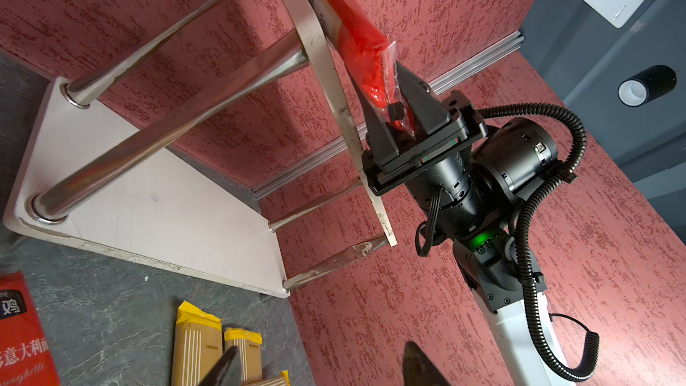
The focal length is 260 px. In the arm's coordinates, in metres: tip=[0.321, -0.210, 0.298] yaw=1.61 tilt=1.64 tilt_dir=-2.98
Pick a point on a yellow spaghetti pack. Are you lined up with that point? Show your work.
Yellow spaghetti pack: at (18, 370)
Going straight down, the gripper lands: below the image
Offset right in the image ~ -0.028 m
Offset up in the image ~ 0.083 m
Image right, in the arm's axes = (cos(yaw), sin(yaw)) = (cos(1.61), sin(1.61)) = (-0.039, 0.999)
Image up, in the arm's axes = (-sin(yaw), cos(yaw)) = (-0.999, -0.039)
Move = offset right * image right + offset up * image up = -0.028 * (-0.039, 0.999) + 0.083 * (-0.999, -0.039) = (-0.082, -0.031) m
New position = tip + move = (0.321, -0.210) + (-0.082, -0.031) = (0.239, -0.241) m
Length of the move = sqrt((-0.082)**2 + (-0.031)**2) = 0.088 m
Lined up (within 0.02 m)? 0.088 >= 0.02, so no
